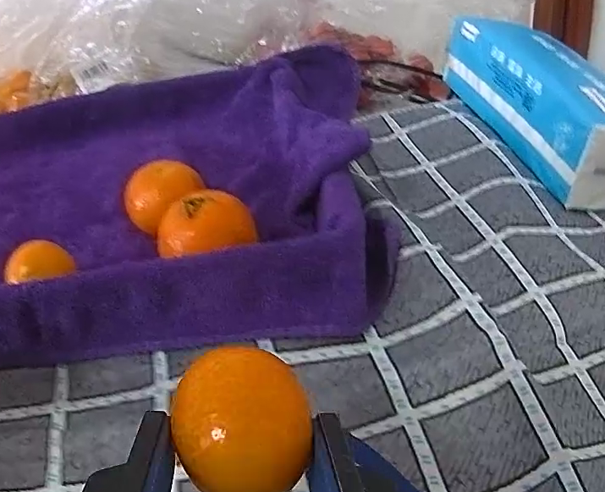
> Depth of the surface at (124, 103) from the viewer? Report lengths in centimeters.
33.7
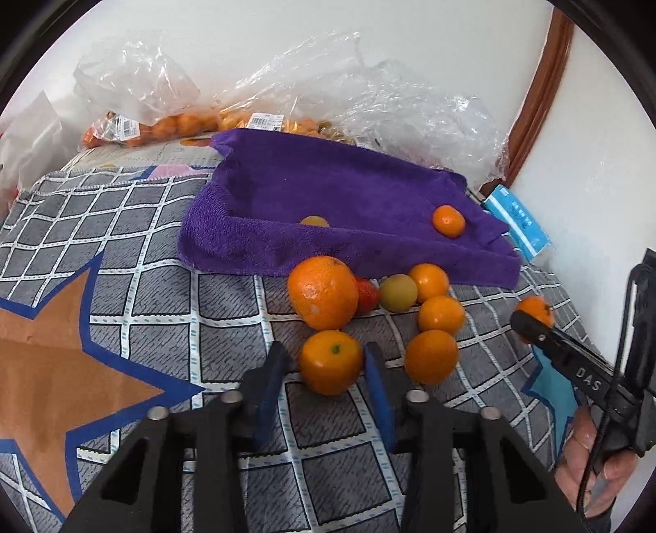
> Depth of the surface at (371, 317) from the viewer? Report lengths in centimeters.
16.2
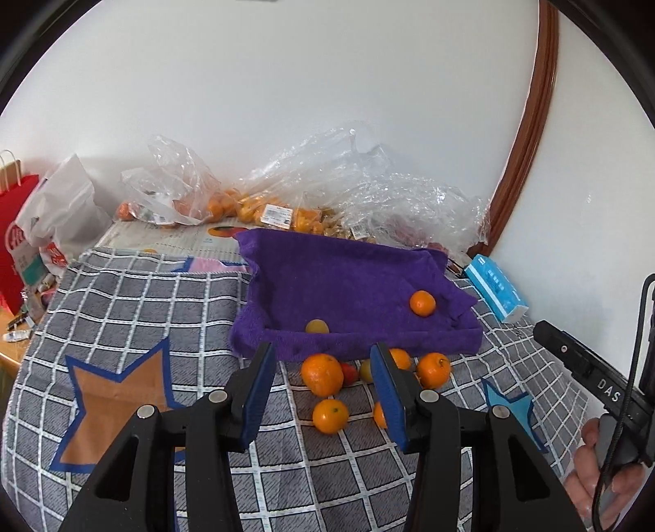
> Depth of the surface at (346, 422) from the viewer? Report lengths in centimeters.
18.9
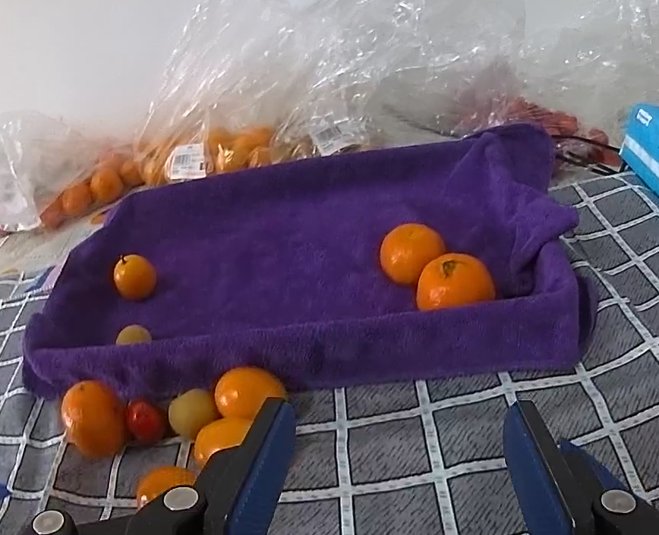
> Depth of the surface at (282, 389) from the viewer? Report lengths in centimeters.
22.6
